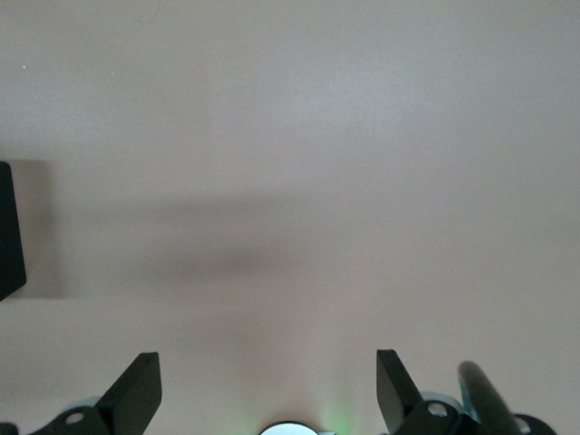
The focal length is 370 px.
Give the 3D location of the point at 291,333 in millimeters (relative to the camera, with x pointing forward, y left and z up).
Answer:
(681, -3, -217)

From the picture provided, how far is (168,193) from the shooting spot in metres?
0.628

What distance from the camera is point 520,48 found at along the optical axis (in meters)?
0.570

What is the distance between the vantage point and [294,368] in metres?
0.698

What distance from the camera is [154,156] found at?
615 millimetres

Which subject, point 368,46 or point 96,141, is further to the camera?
point 96,141

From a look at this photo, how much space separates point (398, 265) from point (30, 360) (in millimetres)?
720

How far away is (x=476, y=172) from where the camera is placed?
2.010ft

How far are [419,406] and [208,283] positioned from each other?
591mm

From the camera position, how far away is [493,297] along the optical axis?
659mm

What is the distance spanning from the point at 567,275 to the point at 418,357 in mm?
304

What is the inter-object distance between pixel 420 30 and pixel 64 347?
0.840 metres

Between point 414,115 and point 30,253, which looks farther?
point 30,253

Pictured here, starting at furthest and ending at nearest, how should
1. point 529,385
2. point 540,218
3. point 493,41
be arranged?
point 529,385, point 540,218, point 493,41

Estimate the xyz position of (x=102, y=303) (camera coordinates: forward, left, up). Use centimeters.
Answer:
(67.4, 34.7, -15.9)

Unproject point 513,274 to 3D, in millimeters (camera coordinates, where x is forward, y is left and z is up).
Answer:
(649, -400, -103)

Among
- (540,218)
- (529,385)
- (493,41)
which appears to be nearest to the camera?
(493,41)

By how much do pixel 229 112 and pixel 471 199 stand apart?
1.417 ft

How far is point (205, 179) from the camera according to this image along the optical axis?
622mm

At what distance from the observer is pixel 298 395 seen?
0.711 metres

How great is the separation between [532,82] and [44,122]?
2.604 feet

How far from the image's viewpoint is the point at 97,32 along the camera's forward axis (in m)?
0.574

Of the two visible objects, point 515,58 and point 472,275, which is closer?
point 515,58
